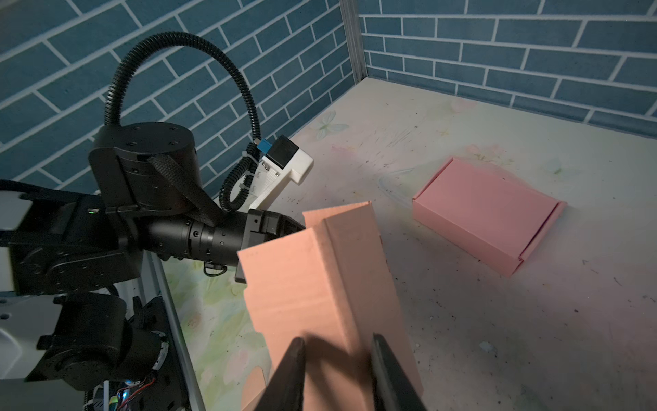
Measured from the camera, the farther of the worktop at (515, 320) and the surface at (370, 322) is the worktop at (515, 320).
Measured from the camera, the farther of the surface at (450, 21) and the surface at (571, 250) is the surface at (450, 21).
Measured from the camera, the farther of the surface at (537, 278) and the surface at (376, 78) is the surface at (376, 78).
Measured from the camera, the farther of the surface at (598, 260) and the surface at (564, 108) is the surface at (564, 108).
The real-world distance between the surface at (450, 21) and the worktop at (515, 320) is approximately 21.3 inches.
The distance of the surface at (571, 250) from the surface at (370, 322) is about 13.9 inches.
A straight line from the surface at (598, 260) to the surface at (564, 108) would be 12.0 inches long.
